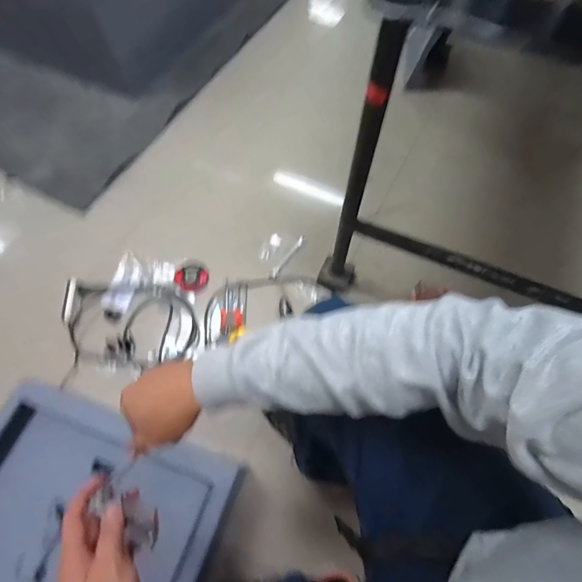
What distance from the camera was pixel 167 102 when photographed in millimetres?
1120

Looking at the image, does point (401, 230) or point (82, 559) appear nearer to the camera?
point (82, 559)

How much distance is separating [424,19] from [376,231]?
37.3cm

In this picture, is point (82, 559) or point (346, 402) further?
point (82, 559)

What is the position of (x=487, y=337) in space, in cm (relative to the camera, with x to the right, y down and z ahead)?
(13.2, 3.1, 23.2)

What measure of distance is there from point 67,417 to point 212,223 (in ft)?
2.134

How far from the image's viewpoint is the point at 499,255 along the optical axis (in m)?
1.262

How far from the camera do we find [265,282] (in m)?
0.917

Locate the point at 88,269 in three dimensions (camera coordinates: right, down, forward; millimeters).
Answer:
(-541, -58, 920)

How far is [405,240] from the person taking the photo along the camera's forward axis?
679 mm

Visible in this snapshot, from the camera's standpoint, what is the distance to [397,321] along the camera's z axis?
0.268 metres

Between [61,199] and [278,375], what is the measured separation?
1.011 meters

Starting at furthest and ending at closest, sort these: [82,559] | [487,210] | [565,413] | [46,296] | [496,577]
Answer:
[487,210]
[46,296]
[82,559]
[496,577]
[565,413]

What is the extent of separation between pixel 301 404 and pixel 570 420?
0.177 m

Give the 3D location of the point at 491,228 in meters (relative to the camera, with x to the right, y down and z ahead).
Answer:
(0.722, -0.226, 1.241)

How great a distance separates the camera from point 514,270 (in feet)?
4.187

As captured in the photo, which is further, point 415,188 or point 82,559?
point 415,188

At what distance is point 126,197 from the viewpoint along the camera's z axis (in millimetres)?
1023

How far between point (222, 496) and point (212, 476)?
0.037m

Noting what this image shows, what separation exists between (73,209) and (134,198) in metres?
0.164

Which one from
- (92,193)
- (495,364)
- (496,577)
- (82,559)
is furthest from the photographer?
(92,193)

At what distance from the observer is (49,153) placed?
1013 millimetres

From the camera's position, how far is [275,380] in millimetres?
279
